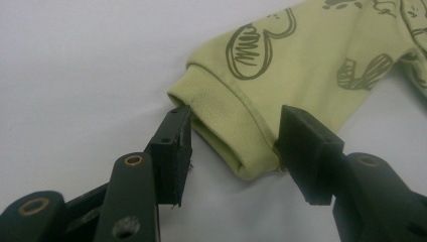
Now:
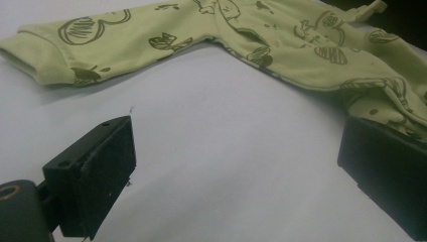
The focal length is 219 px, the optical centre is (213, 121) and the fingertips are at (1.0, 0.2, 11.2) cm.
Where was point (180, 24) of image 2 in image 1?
[356, 34]
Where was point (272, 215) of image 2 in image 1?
out of view
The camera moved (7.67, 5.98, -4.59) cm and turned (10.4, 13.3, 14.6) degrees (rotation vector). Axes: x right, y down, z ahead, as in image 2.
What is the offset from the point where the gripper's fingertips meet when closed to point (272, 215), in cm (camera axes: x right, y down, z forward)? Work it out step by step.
Match in image 1: out of view, so can't triangulate
Depth: about 12.4 cm
Right of the camera = (x - centre x) * depth / focal length = (272 - 213) * 12.4 / 219 = 3.3 cm
Down from the camera = (y - centre y) * depth / focal length = (215 - 121) * 12.4 / 219 = 5.3 cm
From the fingertips = (right, down, depth) - fingertips = (3.3, 5.3, 12.4) - (1.0, 0.2, 11.2) = (2.3, 5.1, 1.2) cm
Between the fingers? no
